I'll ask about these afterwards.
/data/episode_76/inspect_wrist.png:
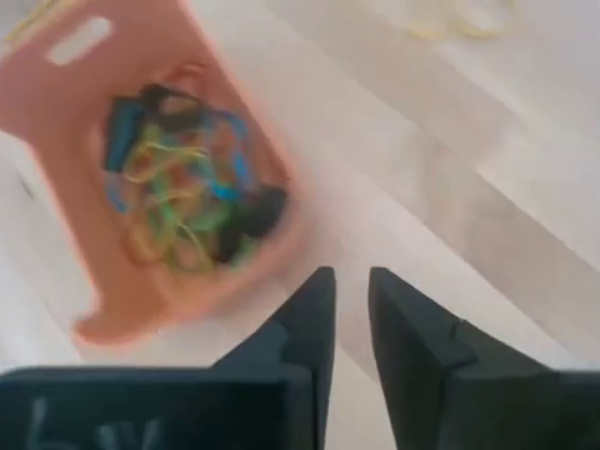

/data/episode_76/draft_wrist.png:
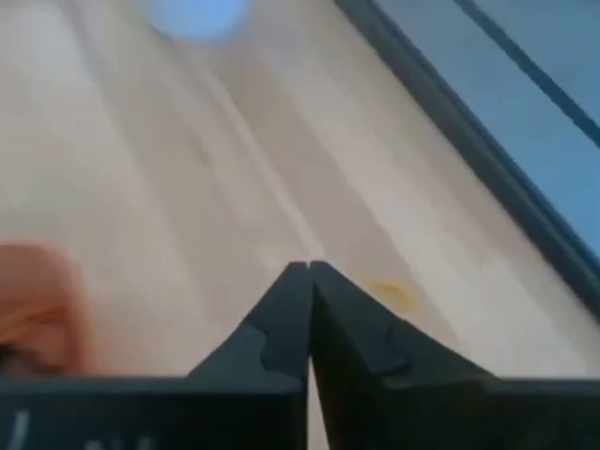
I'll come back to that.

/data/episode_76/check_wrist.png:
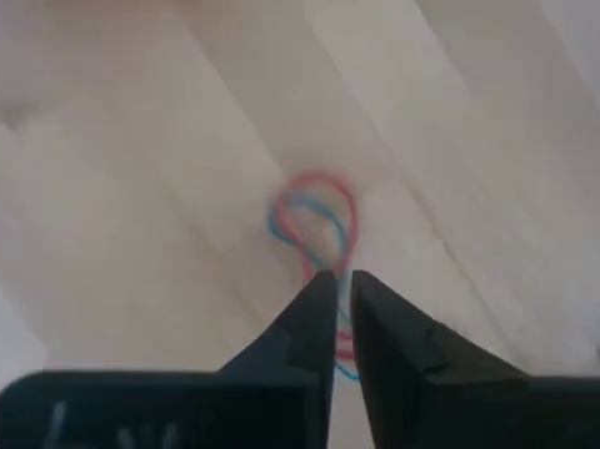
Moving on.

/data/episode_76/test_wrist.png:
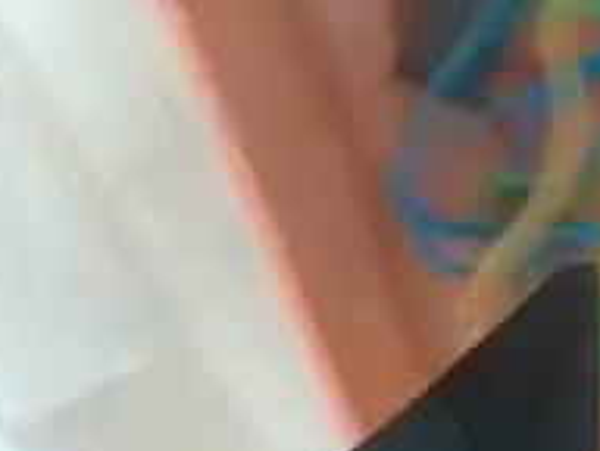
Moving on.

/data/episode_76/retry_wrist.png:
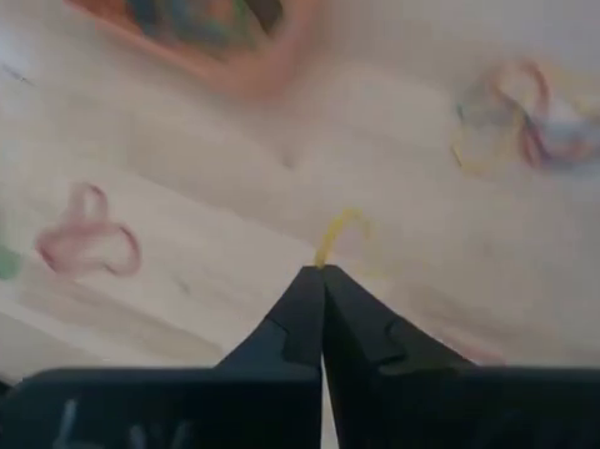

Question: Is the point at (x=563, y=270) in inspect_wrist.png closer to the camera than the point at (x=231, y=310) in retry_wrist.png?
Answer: yes

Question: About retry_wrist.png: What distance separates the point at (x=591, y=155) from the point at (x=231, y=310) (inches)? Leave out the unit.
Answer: 10.9

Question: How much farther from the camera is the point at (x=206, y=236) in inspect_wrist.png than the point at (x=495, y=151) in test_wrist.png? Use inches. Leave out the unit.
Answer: 3.1

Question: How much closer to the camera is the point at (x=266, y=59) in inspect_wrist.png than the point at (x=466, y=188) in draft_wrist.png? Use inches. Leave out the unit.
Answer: 3.0

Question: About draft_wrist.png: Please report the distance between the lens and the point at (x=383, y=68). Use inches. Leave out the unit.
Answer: 16.9

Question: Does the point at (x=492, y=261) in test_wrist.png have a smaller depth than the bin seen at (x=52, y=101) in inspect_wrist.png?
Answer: yes

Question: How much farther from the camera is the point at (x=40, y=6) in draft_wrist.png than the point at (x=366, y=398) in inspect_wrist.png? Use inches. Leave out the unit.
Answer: 5.6

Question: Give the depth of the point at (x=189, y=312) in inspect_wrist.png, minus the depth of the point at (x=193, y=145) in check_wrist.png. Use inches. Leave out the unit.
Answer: 3.4

